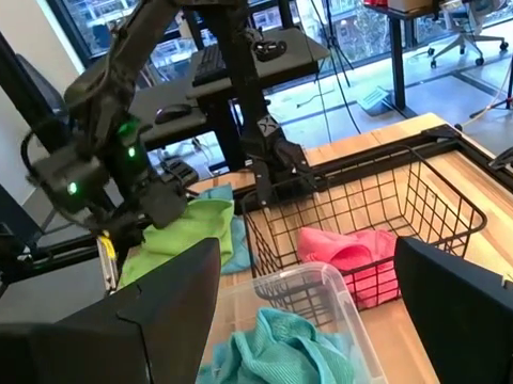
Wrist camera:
Straight-line range from the fingertips to the teal towel @ <278, 353>: 246 mm.
For the TCP to aim directly at the pink towel @ <350, 251>, the required in-plane correction is 85 mm right and 184 mm down.
In the pointing direction, the distance still to close between the jaws and the pink towel @ <350, 251> is 315 mm.
